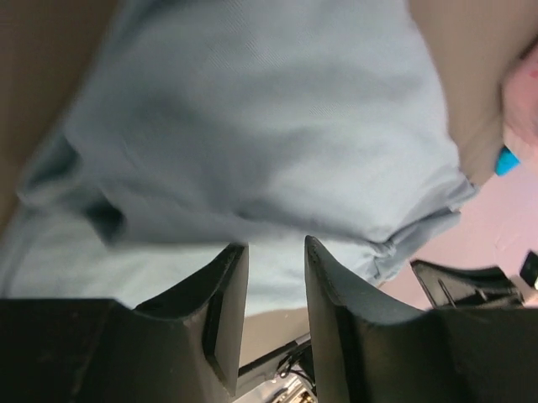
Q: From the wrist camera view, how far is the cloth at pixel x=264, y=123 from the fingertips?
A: roughly 5.4 cm
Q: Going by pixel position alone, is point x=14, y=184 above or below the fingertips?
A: above
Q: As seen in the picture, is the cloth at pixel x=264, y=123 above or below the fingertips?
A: above
